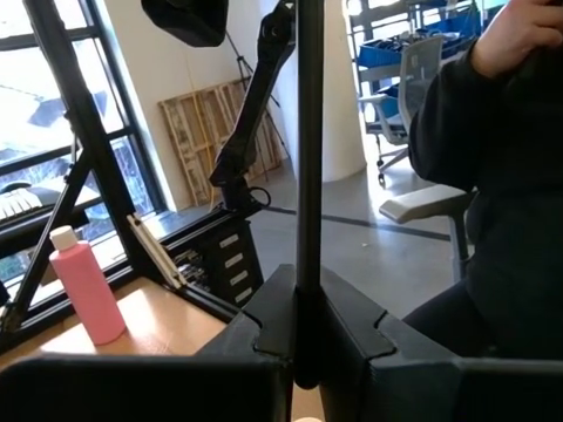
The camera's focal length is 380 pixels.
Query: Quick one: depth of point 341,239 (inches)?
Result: 97 in
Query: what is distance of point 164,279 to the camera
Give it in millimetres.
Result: 627 mm
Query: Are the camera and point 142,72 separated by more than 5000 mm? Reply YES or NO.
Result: NO
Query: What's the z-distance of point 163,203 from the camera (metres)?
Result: 3.62 m
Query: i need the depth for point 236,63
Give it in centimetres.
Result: 370 cm
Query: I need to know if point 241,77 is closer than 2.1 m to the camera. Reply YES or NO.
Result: NO
